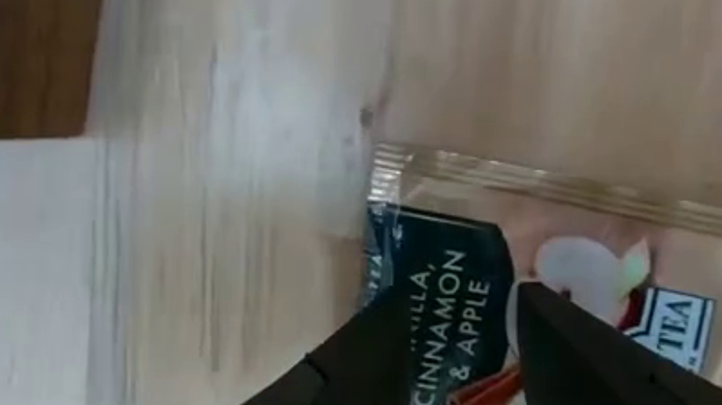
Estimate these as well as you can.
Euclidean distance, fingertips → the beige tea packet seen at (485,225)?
17 millimetres
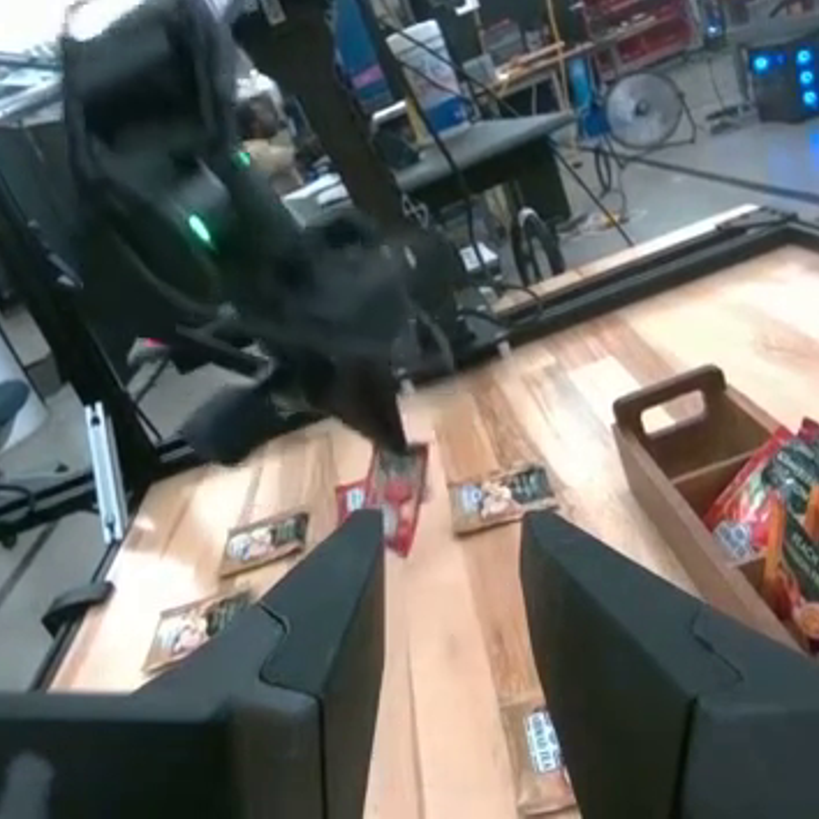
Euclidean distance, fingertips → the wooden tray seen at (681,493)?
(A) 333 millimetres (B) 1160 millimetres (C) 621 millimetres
A
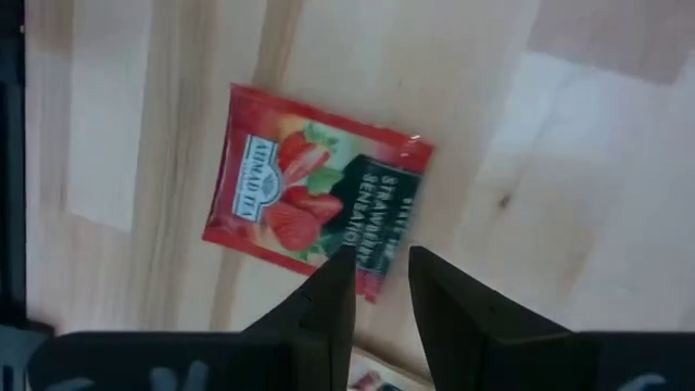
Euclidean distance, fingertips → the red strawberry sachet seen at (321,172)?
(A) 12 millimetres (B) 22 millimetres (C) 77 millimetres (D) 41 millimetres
D
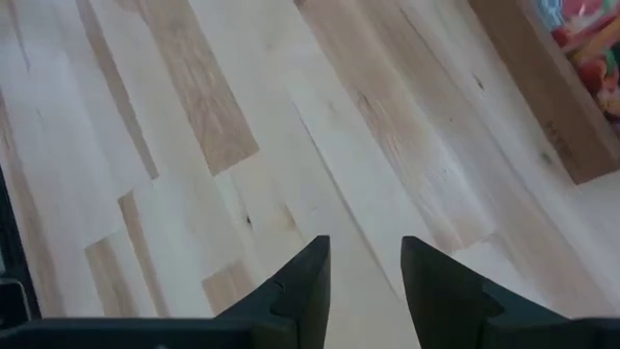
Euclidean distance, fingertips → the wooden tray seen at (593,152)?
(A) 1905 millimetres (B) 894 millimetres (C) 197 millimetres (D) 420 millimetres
C
